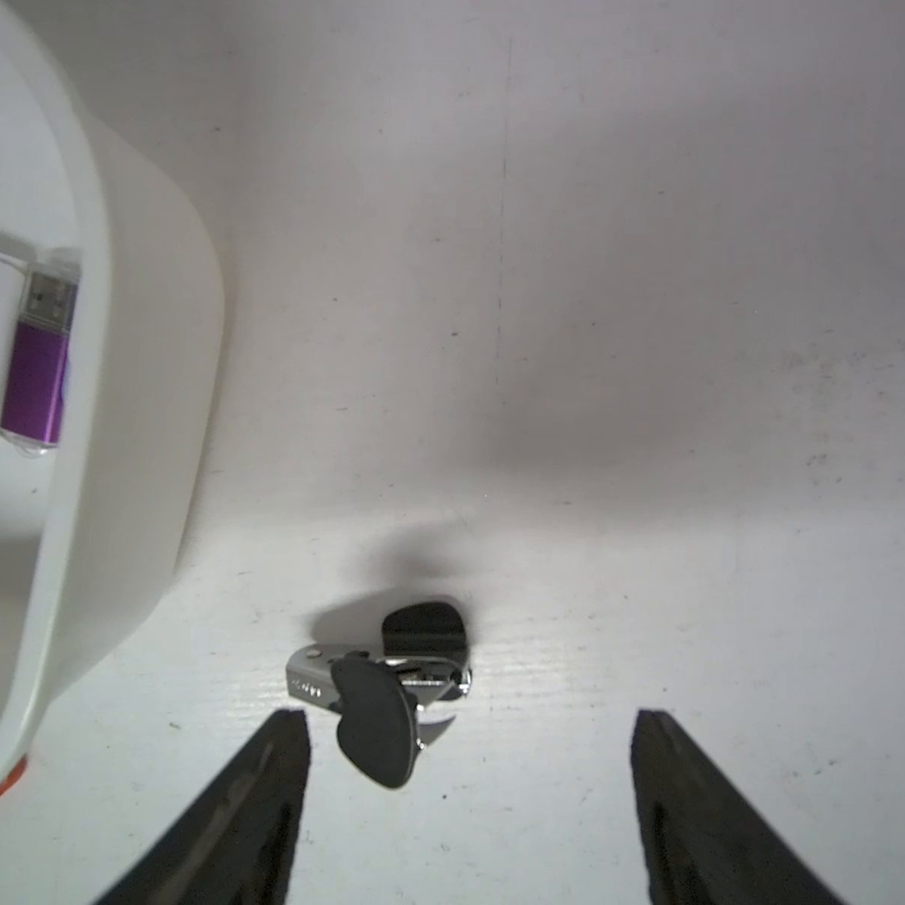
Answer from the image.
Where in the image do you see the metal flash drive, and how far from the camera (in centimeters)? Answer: (42, 363), 15 centimeters
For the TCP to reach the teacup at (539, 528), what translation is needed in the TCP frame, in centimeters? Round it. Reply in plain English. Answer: I don't see the teacup anywhere in the frame.
